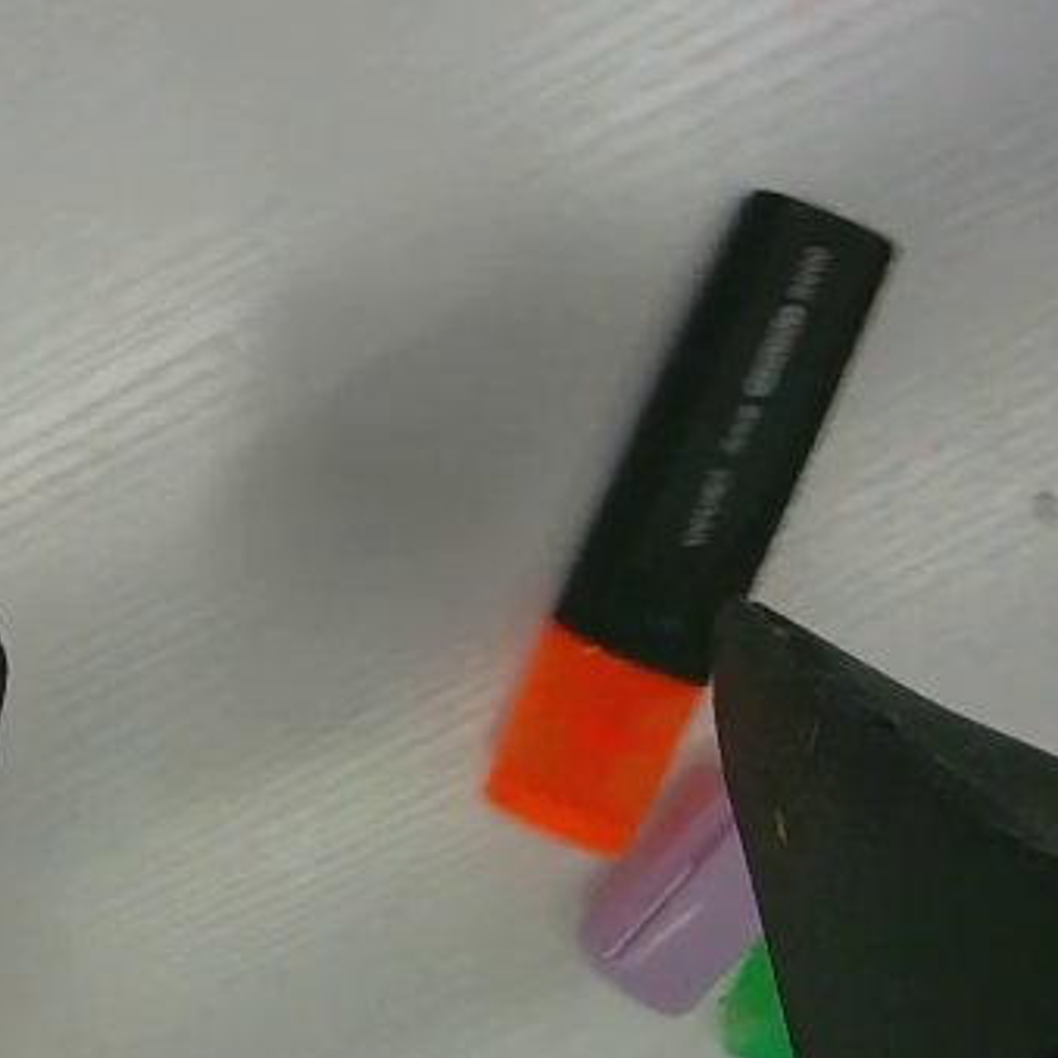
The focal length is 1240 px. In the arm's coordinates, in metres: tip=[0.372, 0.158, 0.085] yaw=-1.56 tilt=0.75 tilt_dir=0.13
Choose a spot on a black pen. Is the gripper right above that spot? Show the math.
Black pen: pixel (728, 438)
Going straight down, the gripper lands at: (404, 555)
Gap right in the image ≈ 0.050 m
Gap up in the image ≈ 0.020 m
Image right, in the arm's axes = (cos(yaw), sin(yaw)) = (cos(-1.56), sin(-1.56)) = (0.011, -1.000)
Image up, in the arm's axes = (-sin(yaw), cos(yaw)) = (1.000, 0.011)
Move = gap right × image right + gap up × image up = 0.050 × (0.011, -1.000) + 0.020 × (1.000, 0.011) = (0.021, -0.050) m
Target = tip + move = (0.372, 0.158) + (0.021, -0.050) = (0.393, 0.108) m
Length of the move = √(0.021² + (-0.050)²) = 0.054 m
Lined up (within 0.02 m)? 0.054 ≥ 0.02, so no
